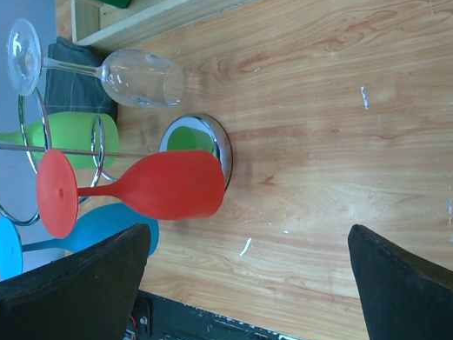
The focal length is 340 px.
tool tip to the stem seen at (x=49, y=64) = 30.6 cm
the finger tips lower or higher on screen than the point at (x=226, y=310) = higher
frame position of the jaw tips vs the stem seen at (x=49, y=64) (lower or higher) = lower
